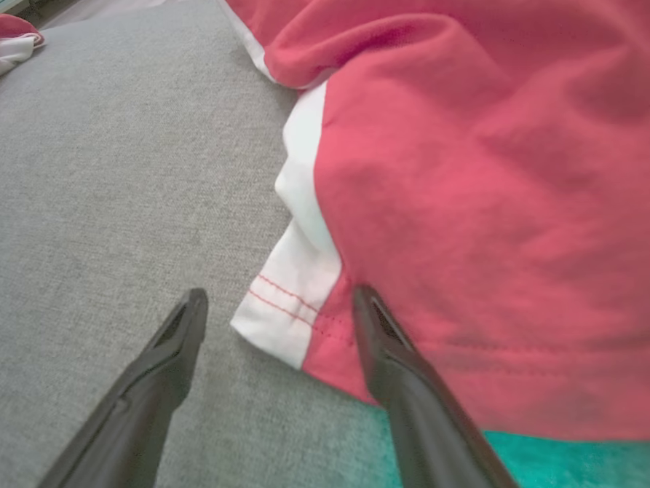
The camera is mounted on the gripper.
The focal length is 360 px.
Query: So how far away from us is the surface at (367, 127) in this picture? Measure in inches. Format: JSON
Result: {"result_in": 4.3}
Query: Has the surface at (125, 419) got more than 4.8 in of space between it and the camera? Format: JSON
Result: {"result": false}
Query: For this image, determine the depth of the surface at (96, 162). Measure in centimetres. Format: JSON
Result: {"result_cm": 16.5}
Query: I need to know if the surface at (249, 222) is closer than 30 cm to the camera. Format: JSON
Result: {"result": true}
